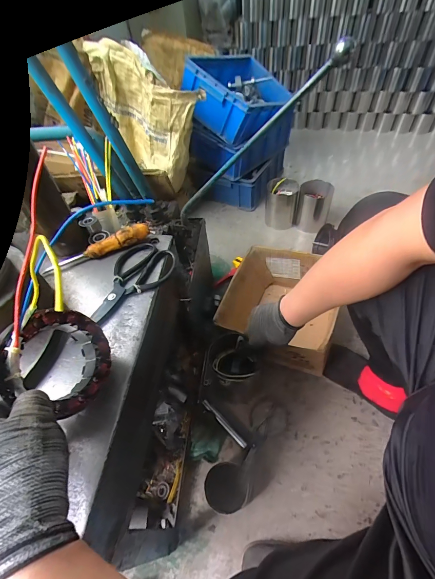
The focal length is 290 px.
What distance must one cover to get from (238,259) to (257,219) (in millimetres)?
303

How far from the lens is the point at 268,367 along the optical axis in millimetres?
810

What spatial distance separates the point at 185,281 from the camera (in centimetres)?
58.7

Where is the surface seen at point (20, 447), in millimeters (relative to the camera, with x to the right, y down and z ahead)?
(-137, 110, 205)

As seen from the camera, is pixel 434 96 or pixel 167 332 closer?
pixel 167 332

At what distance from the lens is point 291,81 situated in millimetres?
1672

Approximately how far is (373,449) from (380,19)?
6.442ft

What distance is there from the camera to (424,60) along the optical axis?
1588 millimetres

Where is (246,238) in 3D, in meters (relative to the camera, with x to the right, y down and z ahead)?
(0.121, -0.214, 1.230)

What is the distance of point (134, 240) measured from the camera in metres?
0.515

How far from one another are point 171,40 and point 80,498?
1.812 metres

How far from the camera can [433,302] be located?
43.5 cm

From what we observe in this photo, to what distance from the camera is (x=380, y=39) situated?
165.3 centimetres

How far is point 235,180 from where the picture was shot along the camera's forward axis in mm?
1201

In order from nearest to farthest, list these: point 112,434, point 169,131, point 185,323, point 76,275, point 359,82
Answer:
point 112,434, point 76,275, point 185,323, point 169,131, point 359,82

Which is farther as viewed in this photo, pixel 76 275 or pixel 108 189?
pixel 108 189

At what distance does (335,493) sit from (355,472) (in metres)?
0.066

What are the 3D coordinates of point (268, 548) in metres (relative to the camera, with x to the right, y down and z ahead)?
(0.099, 0.508, 0.576)

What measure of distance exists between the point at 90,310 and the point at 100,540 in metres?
0.281

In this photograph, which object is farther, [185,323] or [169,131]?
[169,131]

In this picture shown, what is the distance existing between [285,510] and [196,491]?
0.647 ft

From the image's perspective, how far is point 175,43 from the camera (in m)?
1.434

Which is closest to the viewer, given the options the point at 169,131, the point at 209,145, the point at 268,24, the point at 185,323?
the point at 185,323
